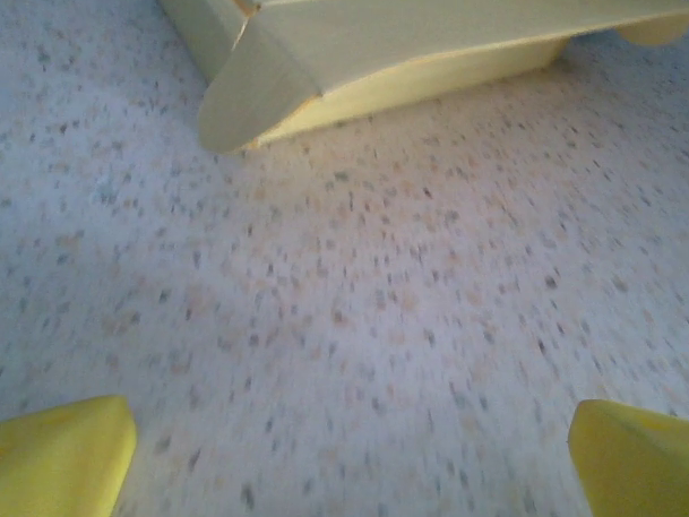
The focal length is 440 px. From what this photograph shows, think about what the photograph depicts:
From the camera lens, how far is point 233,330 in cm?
11.3

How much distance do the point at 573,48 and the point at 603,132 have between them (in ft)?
0.208

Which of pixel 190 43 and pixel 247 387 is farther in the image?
pixel 190 43

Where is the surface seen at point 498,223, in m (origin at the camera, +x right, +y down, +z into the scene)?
(0.051, -0.012, 0.146)

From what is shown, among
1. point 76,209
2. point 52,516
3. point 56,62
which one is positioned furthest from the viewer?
point 56,62

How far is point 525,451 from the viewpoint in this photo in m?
0.107

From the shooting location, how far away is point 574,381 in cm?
11.9

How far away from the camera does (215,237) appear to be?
0.128m

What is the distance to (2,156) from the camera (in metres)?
0.132

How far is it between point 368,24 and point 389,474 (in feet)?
0.360

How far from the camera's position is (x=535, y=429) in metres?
0.110

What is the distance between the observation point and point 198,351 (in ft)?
0.356

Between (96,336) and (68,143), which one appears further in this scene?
(68,143)

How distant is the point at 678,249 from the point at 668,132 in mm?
68

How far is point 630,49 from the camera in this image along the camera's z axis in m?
0.226

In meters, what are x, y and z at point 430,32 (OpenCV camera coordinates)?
(0.022, -0.059, 0.114)

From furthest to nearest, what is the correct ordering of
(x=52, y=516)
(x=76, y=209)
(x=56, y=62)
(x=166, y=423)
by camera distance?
(x=56, y=62), (x=76, y=209), (x=166, y=423), (x=52, y=516)

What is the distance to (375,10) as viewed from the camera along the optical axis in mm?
117

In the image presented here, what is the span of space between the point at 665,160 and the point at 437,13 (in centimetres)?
12.4

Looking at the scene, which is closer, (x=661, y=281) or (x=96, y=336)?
(x=96, y=336)

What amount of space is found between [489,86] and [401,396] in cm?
14.3

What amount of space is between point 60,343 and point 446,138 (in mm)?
139

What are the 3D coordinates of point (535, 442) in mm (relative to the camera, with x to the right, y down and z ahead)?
(47, 46, 108)
